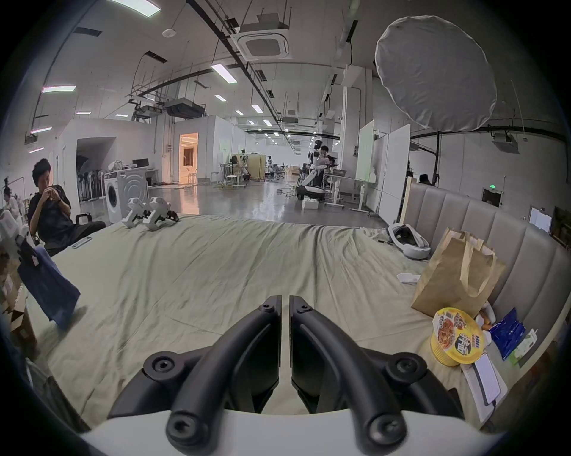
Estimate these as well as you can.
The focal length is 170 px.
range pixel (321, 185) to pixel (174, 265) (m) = 4.11
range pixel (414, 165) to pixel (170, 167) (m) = 11.37
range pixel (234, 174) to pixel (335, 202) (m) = 3.85
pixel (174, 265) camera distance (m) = 0.50
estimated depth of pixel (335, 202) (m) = 3.82
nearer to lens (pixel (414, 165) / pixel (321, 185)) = pixel (321, 185)
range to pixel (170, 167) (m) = 6.10
